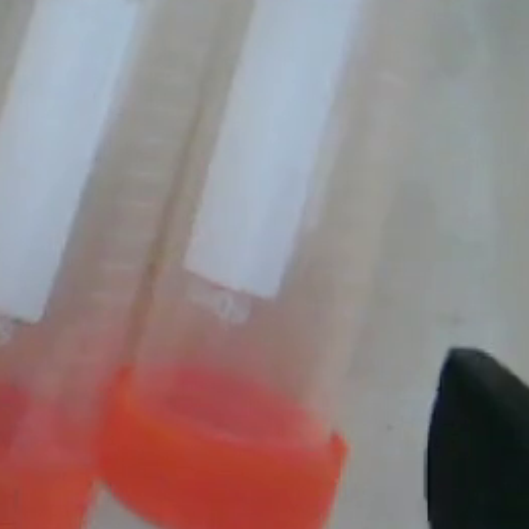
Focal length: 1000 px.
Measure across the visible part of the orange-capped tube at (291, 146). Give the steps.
Actual span: about 3.1 cm
Opposite edges: (202, 127), (394, 169)
Span in pixels = sqrt((394 - 202)^2 + (169 - 127)^2) = 197 px
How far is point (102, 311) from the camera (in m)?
0.16
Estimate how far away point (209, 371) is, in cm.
15.2
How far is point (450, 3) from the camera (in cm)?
15.2
